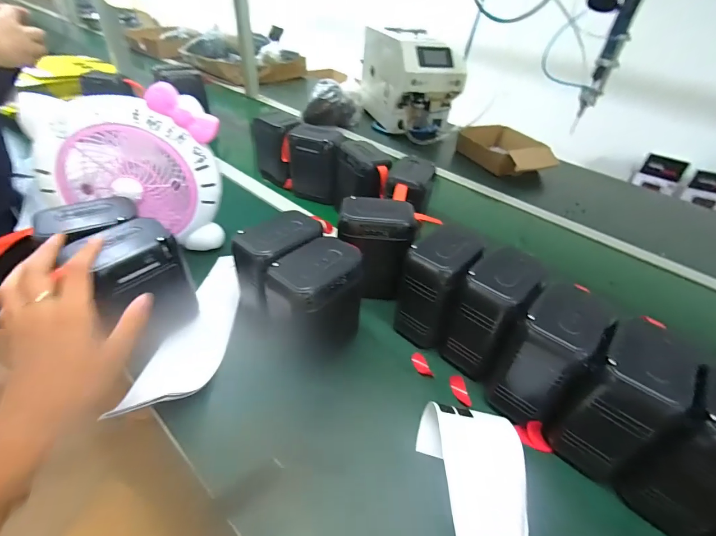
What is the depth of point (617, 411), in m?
0.343
